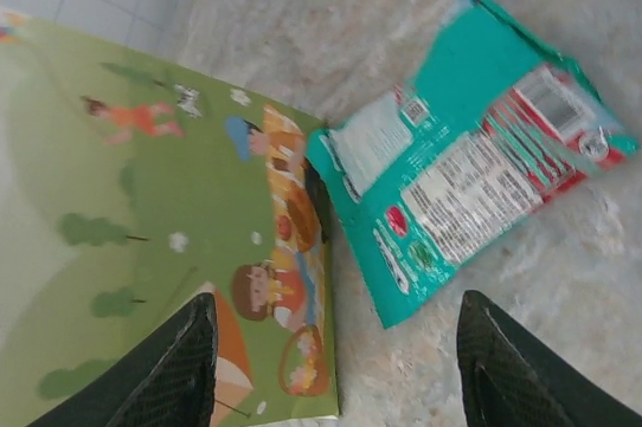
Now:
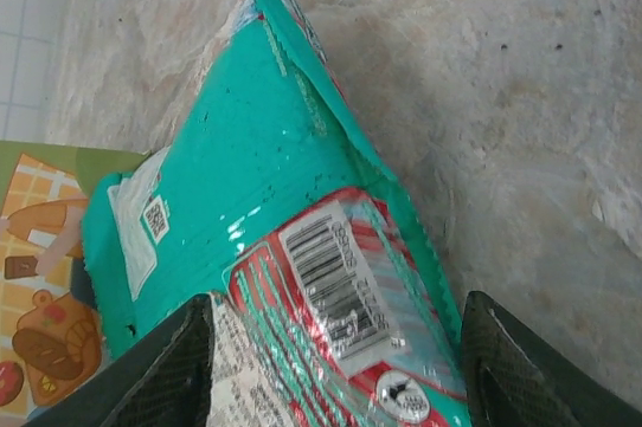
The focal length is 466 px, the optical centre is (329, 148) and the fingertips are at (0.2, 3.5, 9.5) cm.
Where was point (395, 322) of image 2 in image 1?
[587, 108]
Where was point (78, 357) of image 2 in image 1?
[309, 230]
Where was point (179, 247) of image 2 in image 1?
[438, 119]
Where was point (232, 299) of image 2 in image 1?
[484, 132]
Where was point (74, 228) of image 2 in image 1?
[301, 151]
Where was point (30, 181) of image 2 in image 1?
[273, 118]
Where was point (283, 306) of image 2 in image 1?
[522, 121]
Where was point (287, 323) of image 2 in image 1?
[526, 129]
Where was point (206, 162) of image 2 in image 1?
[456, 73]
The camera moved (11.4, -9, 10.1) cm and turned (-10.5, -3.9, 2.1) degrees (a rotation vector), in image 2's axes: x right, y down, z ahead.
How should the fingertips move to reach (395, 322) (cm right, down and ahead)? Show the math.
Match in image 1: (587, 108)
Lens distortion: small
Without the rotation = (587, 108) rotated by (10.5, 3.9, -2.1) degrees = (637, 5)
Parallax in y = 5 − 322 = -317 px
Pixels from centre = 5 − 148 = -143 px
Depth = (focal length × move down − pixels from centre × move ahead) / parallax = (466 × (-9) − (-143) × 10.1) / (-317) = (-4194 − (-1444.3)) / (-317) = -2749.7 / (-317) = 8.7 cm
Right of the camera = (x − centre x) × depth / focal length = (395 − 329) × 8.7 / 466 = 1.2 cm
Down from the camera = (y − centre y) × depth / focal length = (322 − 148) × 8.7 / 466 = 3.2 cm
From the fingertips = (right, down, depth) − fingertips = (1.2, 3.2, 8.7) − (0.2, 3.5, 9.5) = (1.0, -0.3, -0.8) cm
Would the fingertips close on that exact spot? yes
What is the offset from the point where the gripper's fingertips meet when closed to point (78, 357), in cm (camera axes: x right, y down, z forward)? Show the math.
Match in image 1: (309, 230)
Lens distortion: small
Without the rotation = (309, 230) rotated by (10.5, 3.9, -2.1) degrees = (342, 144)
Parallax in x = 342 − 78 = 264 px
Pixels from centre = 342 − 329 = 13 px
Depth = (focal length × move right − pixels from centre × move ahead) / parallax = (466 × 11.4 − 13 × 10.1) / 264 = (5312.4 − 131.3) / 264 = 5181.1 / 264 = 19.6 cm
Right of the camera ≈ -10.7 cm
Down from the camera ≈ 9.0 cm
From the fingertips = (right, down, depth) − fingertips = (-10.7, 9.0, 19.6) − (0.2, 3.5, 9.5) = (-10.9, 5.5, 10.1) cm
Would the fingertips close on that exact spot? no
